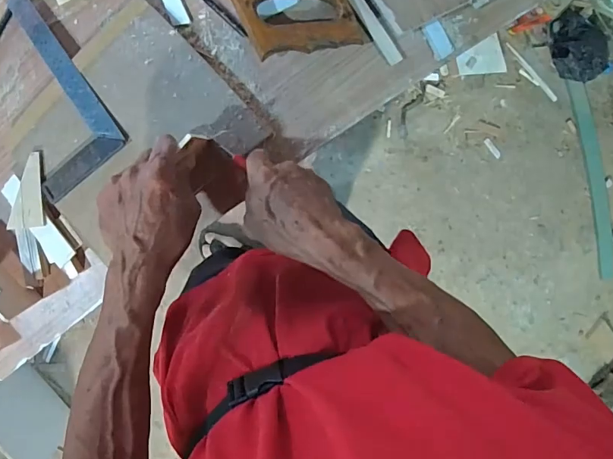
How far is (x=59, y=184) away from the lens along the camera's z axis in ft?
1.537

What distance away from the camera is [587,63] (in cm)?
113.5

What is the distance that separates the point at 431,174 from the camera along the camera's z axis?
126.7 cm

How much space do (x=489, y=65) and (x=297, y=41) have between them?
907mm

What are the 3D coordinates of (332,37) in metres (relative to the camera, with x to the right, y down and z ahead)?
(0.032, -0.191, 0.440)

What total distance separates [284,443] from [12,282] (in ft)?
1.418

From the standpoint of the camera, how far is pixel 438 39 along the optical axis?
465 mm

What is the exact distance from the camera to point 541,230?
132.8 centimetres

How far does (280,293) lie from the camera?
442mm

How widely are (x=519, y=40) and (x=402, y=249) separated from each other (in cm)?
98.7

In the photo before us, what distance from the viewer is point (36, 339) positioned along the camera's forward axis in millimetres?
524

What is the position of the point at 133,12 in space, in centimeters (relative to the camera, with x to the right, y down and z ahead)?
(-17.3, -23.9, 43.8)

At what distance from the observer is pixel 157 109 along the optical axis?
0.459 metres

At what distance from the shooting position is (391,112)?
1219mm

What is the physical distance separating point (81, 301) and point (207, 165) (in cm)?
23.1

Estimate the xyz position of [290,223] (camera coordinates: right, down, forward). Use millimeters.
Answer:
(-14, -5, 403)
